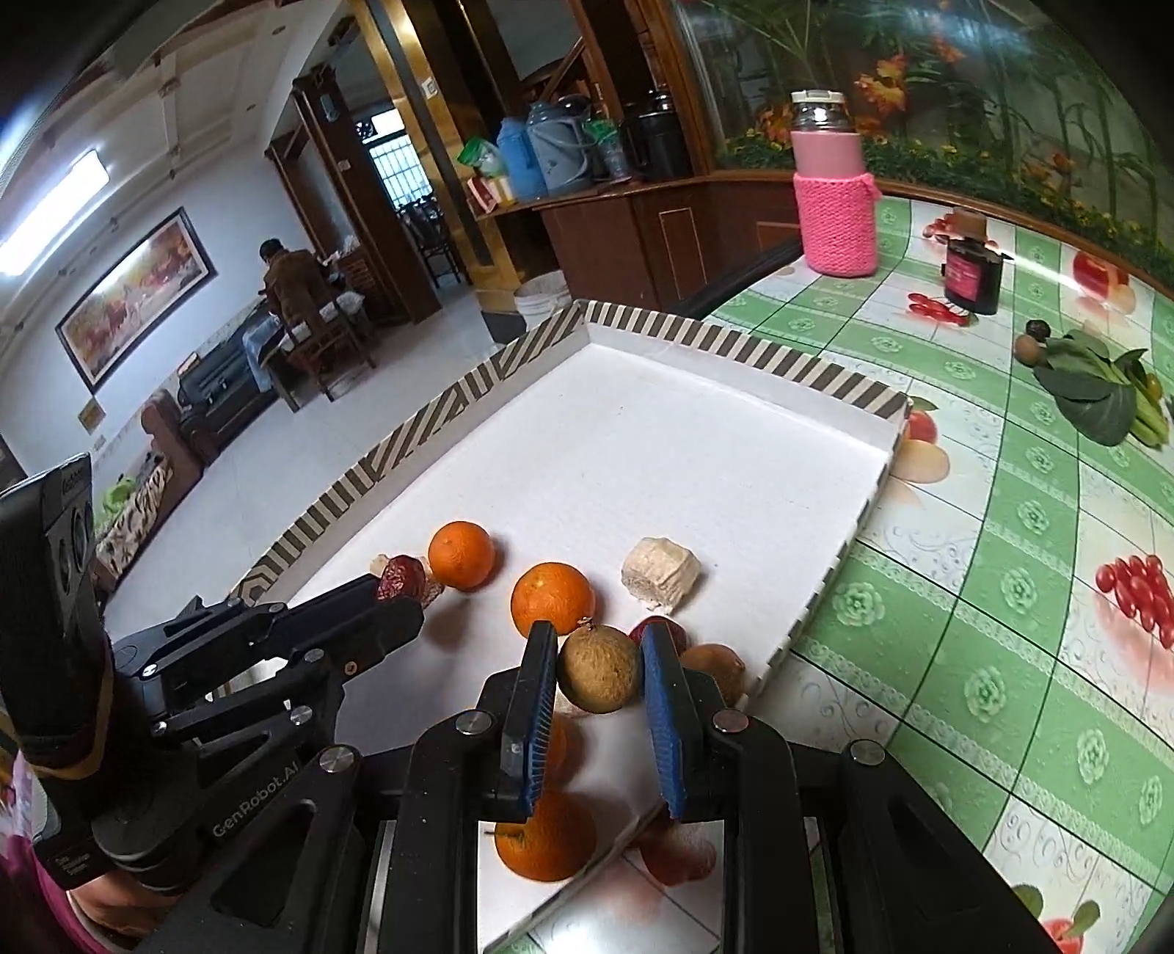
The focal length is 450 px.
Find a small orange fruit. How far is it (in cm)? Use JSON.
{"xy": [462, 555], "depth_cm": 19.0}
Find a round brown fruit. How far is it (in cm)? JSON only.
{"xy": [601, 660], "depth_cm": 10.9}
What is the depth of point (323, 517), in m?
0.22
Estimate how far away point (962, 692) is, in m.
0.12
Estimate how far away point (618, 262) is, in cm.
131.3
